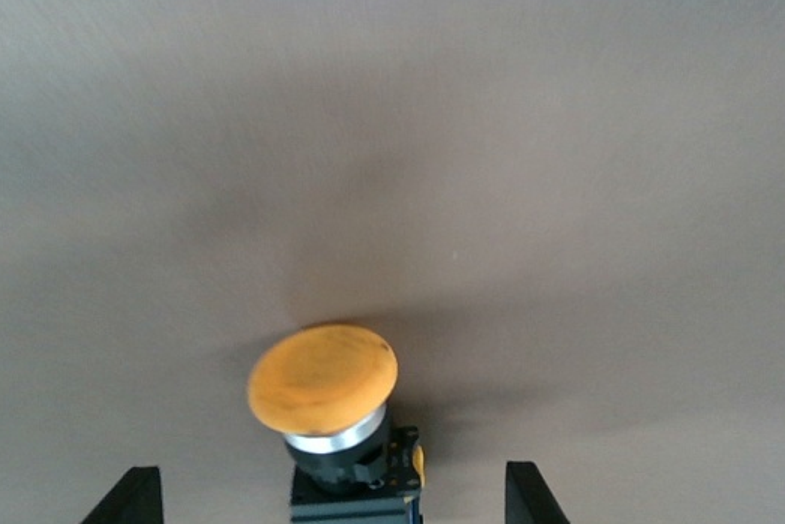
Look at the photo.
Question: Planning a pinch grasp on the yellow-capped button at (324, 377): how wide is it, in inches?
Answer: approx. 1.5 inches

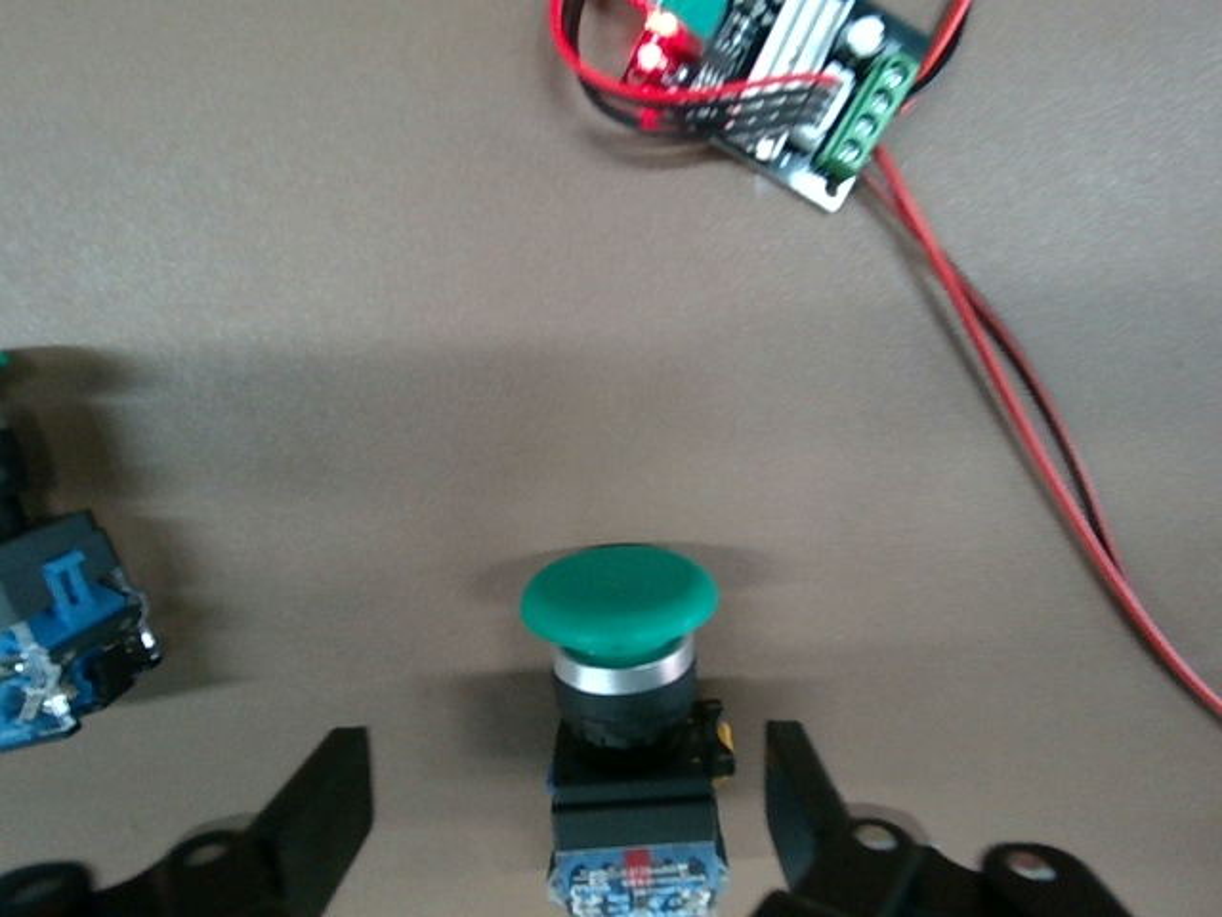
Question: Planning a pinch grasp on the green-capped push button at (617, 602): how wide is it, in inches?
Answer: approx. 1.5 inches

